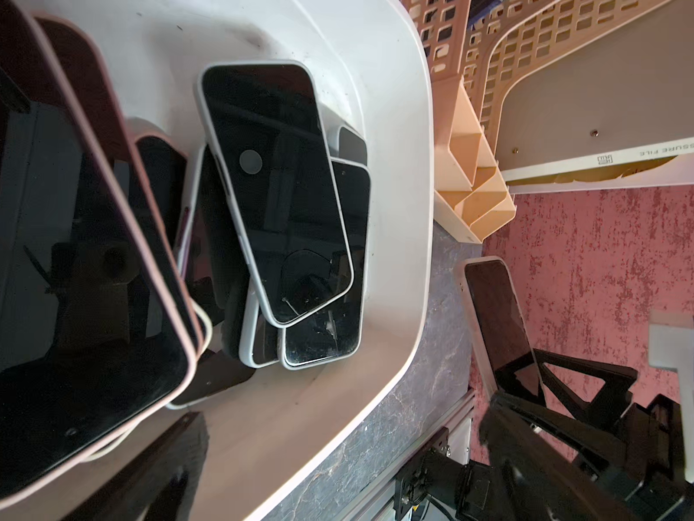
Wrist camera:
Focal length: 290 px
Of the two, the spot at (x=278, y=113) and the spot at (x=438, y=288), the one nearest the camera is the spot at (x=278, y=113).
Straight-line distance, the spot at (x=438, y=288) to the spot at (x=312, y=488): 33.6 cm.
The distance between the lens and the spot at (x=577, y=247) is 64.6 cm.
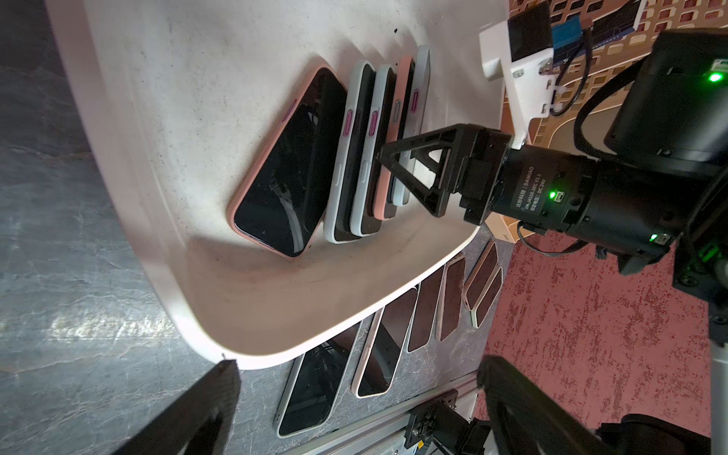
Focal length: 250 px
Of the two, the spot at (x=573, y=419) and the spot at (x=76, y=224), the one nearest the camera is the spot at (x=573, y=419).
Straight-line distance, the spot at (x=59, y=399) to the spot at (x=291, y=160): 19.8 cm.
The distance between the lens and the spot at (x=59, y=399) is 15.0 cm.
